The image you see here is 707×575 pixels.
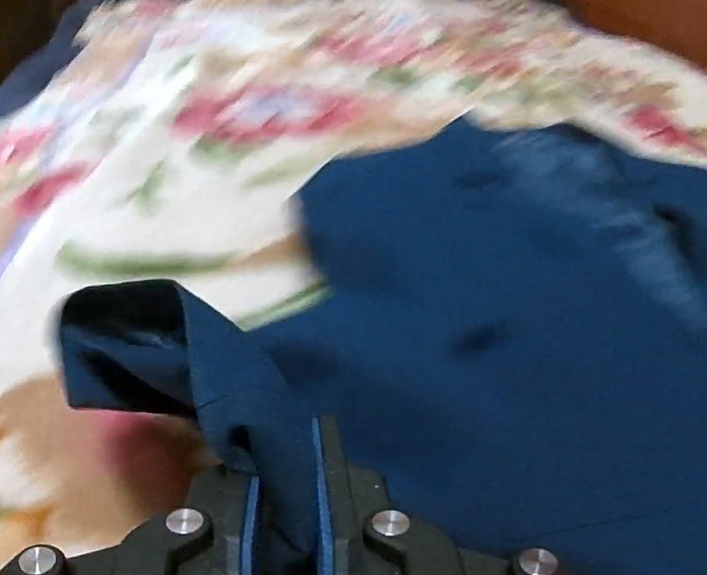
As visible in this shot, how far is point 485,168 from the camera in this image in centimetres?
34.4

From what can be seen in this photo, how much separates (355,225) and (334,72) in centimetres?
35.9

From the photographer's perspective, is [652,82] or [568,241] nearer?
[568,241]

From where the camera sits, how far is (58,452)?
0.164m

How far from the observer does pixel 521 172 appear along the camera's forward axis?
34.8cm

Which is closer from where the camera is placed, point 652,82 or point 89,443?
point 89,443

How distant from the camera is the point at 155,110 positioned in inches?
17.14

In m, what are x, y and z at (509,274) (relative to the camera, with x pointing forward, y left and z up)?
(0.256, -0.086, 0.008)

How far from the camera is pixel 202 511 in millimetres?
73

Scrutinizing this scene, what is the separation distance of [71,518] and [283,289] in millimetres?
151

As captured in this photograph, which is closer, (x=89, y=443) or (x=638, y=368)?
(x=89, y=443)

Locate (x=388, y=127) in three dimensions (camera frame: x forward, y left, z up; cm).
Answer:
(42.0, -3.4, 14.4)

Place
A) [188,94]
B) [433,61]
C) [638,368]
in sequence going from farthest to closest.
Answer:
1. [433,61]
2. [188,94]
3. [638,368]

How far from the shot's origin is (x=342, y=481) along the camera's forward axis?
86 millimetres

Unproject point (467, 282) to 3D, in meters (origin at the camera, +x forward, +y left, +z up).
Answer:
(0.248, -0.060, 0.003)

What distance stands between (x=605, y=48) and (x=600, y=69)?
0.157 m

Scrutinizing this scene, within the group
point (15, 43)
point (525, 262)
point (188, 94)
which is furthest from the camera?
point (15, 43)

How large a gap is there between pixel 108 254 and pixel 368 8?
36.93 inches

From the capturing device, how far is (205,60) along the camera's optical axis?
57.6 centimetres

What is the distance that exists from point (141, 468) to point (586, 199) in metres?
0.330

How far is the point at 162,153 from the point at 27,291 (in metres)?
0.171

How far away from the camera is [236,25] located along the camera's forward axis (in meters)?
0.806

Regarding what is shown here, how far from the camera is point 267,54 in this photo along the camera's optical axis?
618 millimetres
